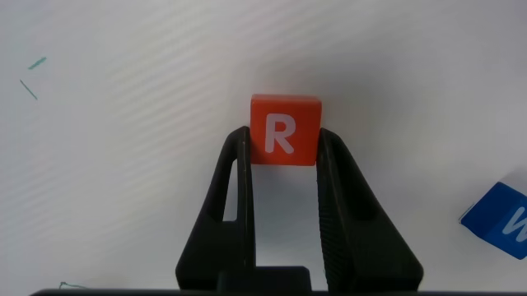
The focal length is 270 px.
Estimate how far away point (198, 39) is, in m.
0.12
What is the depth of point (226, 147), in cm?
11.3
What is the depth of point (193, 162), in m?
0.14
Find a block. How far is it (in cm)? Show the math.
Location: (286, 115)
Endpoints: (250, 128), (319, 131)
Apparent span = √((319 − 250)² + (131 − 128)²) = 69 px
True span ≈ 2.9 cm
Depth = focal length × true span ÷ apparent span = 270 × 2.9 ÷ 69 = 11.3 cm
